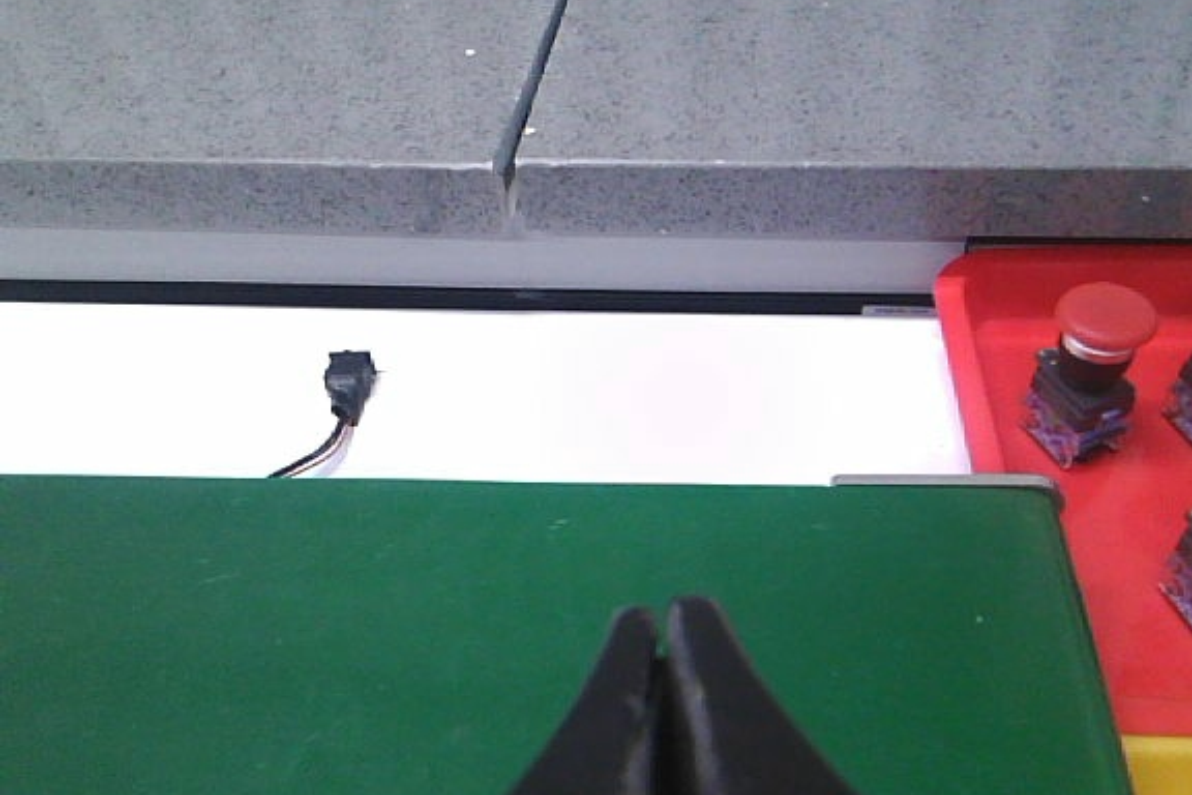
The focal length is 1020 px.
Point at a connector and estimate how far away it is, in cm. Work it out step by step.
Pixel: (352, 373)
Opposite edges: (350, 352), (350, 425)
Size in the image = 425 - 352 = 73 px
Real size ≈ 3.7 cm
Distance = focal length · real size / size in the image = 1020 · 3.7 / 73 = 51.7 cm
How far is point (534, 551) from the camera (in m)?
0.344
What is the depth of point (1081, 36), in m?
0.530
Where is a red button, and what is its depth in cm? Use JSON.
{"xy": [1110, 317], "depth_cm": 40.1}
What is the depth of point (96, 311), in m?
0.556
